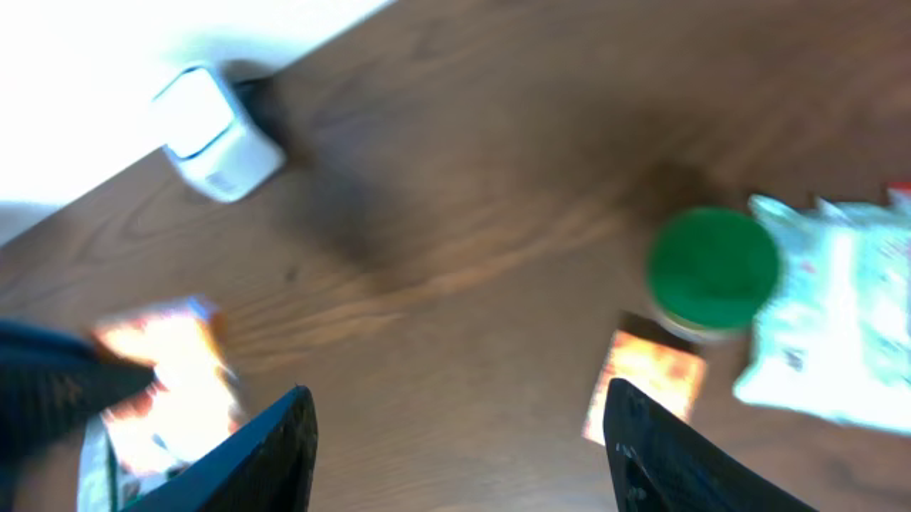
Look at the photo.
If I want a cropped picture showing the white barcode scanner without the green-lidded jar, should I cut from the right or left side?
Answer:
Right.
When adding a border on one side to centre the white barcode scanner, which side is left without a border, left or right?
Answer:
Right.
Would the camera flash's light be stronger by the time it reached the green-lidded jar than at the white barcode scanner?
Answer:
Yes.
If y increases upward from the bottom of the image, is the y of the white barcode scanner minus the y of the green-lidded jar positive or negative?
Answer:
Positive.
